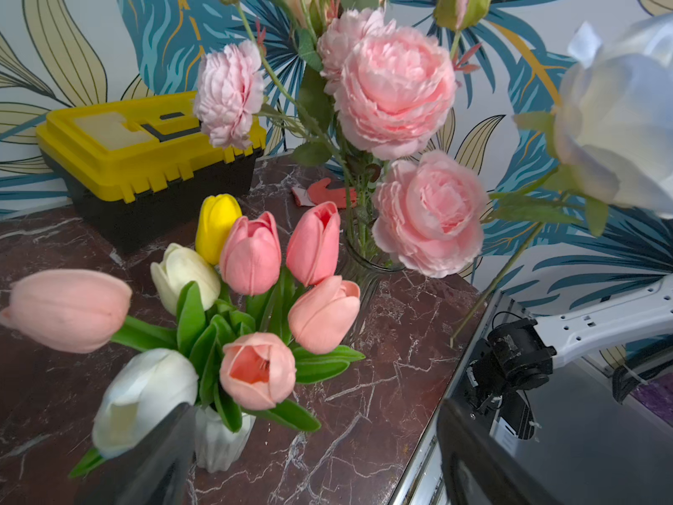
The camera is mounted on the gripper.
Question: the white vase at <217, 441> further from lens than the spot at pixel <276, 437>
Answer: No.

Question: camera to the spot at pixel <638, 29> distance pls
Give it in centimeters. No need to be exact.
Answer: 12

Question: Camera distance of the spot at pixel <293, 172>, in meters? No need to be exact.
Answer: 0.85

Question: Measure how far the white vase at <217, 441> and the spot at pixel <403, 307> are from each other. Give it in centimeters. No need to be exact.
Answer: 47

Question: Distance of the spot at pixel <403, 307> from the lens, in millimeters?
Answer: 639

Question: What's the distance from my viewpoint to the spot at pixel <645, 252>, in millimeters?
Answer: 614

